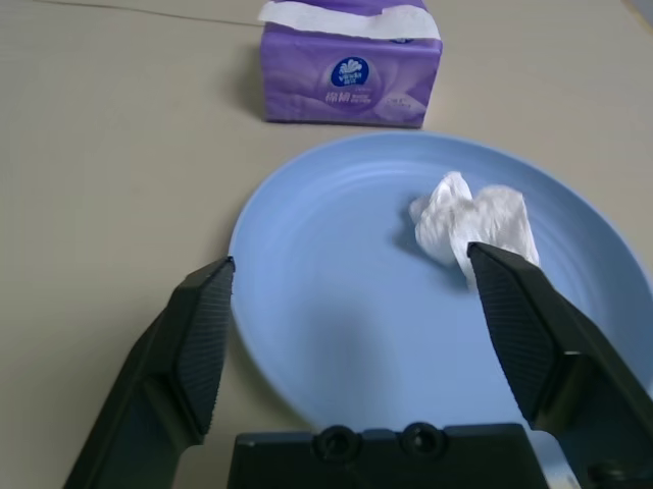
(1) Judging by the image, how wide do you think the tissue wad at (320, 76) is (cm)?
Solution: 6.0
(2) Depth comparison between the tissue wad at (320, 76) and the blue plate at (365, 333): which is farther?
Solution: tissue wad
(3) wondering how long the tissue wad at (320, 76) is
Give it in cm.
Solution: 11.9
